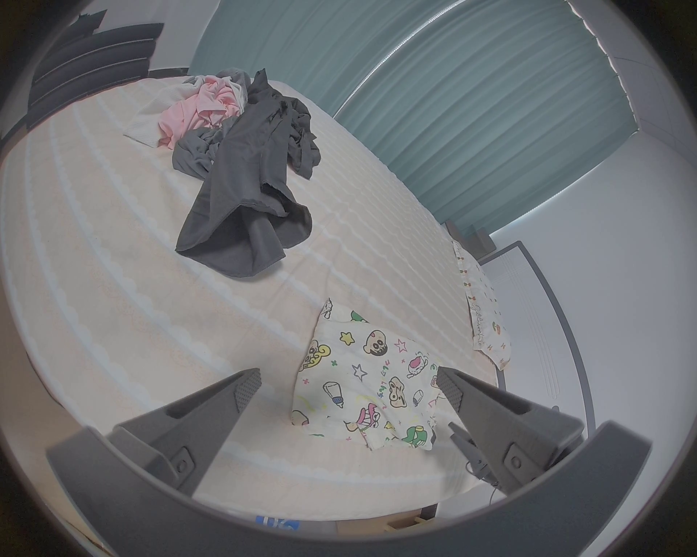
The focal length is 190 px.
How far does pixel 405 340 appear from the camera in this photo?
0.313 meters

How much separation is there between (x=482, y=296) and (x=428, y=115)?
4.143 ft

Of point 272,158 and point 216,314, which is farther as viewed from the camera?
point 272,158

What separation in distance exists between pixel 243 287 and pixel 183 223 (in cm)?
13.0

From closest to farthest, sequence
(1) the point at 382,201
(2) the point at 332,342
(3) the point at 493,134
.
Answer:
1. (2) the point at 332,342
2. (1) the point at 382,201
3. (3) the point at 493,134

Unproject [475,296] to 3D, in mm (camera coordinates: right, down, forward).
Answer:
(650, 87, 840)

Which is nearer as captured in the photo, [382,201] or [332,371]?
[332,371]

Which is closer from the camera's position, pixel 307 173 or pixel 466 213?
pixel 307 173

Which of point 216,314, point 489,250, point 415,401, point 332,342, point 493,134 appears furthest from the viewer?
point 489,250

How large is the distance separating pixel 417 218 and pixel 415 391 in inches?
33.77

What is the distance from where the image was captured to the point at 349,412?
206mm

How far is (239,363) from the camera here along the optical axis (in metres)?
0.188

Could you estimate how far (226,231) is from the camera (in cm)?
24.2

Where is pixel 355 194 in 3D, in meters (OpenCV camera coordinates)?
(0.027, -0.274, 0.578)

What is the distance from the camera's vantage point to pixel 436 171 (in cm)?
128.9

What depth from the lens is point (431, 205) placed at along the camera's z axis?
4.976 ft

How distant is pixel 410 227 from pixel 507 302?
0.907 meters

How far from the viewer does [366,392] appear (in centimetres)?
22.6

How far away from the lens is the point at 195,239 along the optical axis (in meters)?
0.204

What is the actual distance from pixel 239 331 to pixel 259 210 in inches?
6.13

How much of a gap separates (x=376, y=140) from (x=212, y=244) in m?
1.490

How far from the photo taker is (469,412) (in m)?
0.061

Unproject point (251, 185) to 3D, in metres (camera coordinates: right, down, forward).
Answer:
(-0.135, -0.132, 0.233)
